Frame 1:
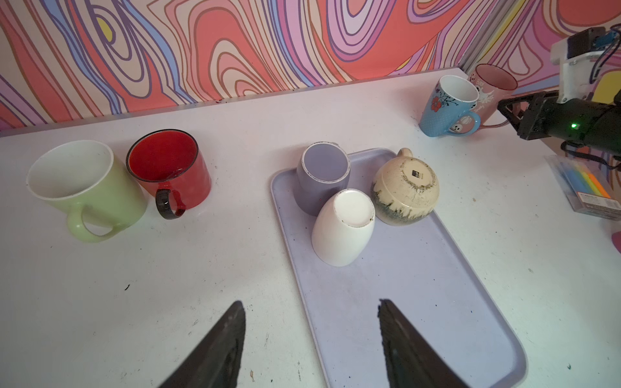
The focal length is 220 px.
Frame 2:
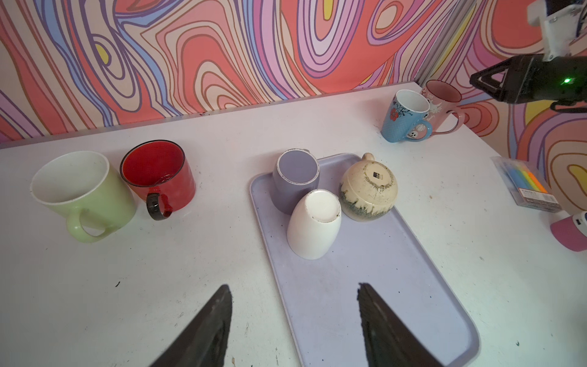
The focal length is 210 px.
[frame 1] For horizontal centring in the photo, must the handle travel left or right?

Right.

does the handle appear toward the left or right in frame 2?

Left.

